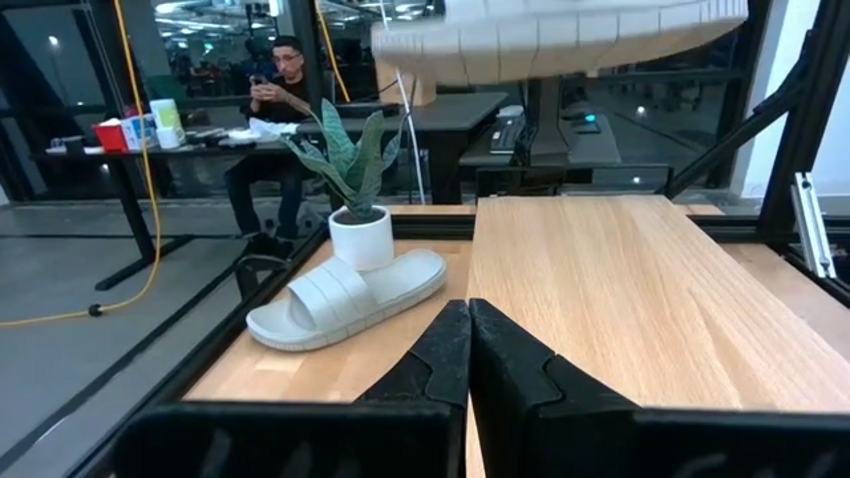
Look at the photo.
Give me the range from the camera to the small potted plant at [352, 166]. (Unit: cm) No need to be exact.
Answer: The camera is 61cm from the small potted plant at [352, 166].
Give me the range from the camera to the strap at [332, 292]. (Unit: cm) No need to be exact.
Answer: The camera is 50cm from the strap at [332, 292].
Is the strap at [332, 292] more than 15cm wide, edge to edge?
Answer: no
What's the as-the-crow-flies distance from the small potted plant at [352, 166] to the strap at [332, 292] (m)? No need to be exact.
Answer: approx 0.20m
